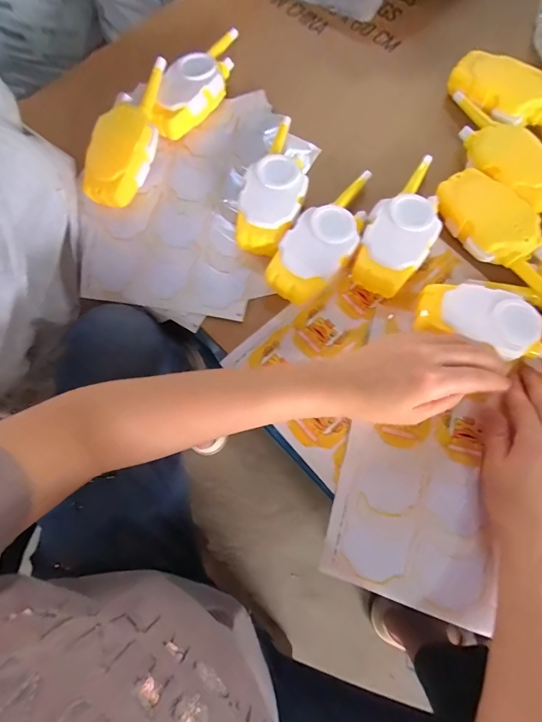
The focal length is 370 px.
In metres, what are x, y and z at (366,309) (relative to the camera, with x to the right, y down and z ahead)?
(0.097, -0.052, 0.378)

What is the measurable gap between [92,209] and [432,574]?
0.495 meters

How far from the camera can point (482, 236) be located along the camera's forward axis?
0.363 meters

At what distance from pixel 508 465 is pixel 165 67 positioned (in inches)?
21.15

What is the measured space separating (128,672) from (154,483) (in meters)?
0.216

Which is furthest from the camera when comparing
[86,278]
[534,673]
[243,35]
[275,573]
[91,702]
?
[275,573]

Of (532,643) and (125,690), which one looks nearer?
(125,690)

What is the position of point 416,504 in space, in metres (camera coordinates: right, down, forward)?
(0.126, 0.125, 0.324)

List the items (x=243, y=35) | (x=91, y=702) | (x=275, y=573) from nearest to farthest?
(x=91, y=702) → (x=243, y=35) → (x=275, y=573)

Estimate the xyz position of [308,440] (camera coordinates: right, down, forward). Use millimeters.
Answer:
(35, 74, 346)

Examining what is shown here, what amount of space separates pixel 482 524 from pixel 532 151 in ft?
1.212

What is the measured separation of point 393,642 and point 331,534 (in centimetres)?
46.7

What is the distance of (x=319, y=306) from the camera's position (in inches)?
14.94

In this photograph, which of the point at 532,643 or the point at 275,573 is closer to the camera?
the point at 532,643

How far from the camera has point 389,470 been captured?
33.5 cm

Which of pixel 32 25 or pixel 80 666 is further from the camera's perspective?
pixel 32 25

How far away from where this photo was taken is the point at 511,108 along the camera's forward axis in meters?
0.412

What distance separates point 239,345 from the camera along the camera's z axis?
1.236 feet

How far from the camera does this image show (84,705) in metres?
0.149

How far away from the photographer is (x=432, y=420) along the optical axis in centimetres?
34.3

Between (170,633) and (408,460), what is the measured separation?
0.227 metres

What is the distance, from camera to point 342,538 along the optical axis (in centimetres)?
33.4

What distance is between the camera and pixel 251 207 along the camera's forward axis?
379 millimetres
